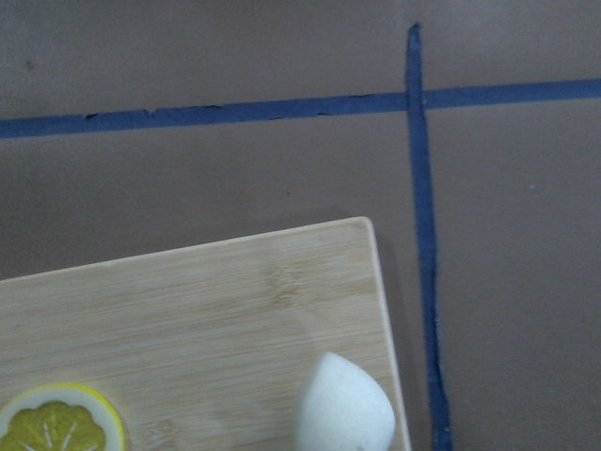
What's the depth to the spot at [233, 167]? Report lengths in cm. Round it. Reply in plain English. -> The range from the camera to the spot at [233, 167] is 22 cm.
What's the depth to the spot at [239, 132]? Report lengths in cm. Round it. Reply in plain English. -> The range from the camera to the spot at [239, 132] is 22 cm.
What's the depth to the spot at [442, 242]? Report lengths in cm. Round it. Reply in plain English. -> The range from the camera to the spot at [442, 242] is 21 cm.
What's the depth to the spot at [1, 124]? Report lengths in cm. Round it. Reply in plain English. -> The range from the camera to the spot at [1, 124] is 22 cm.
What's the depth to the spot at [200, 430]? Report lengths in cm. Round it. Reply in plain English. -> The range from the camera to the spot at [200, 430] is 19 cm.
What's the depth to the spot at [221, 26]? Report lengths in cm. Round it. Reply in plain English. -> The range from the camera to the spot at [221, 26] is 23 cm.
The spot at [373, 116] — depth? Report lengths in cm. Round it. Reply in plain English. -> From the viewpoint of this photo, the spot at [373, 116] is 22 cm away.
Could you tell me how far apart the spot at [442, 242] and the spot at [373, 116] really are? Report lengths in cm. Round it. Reply in plain English. -> The direct distance between the spot at [442, 242] and the spot at [373, 116] works out to 7 cm.
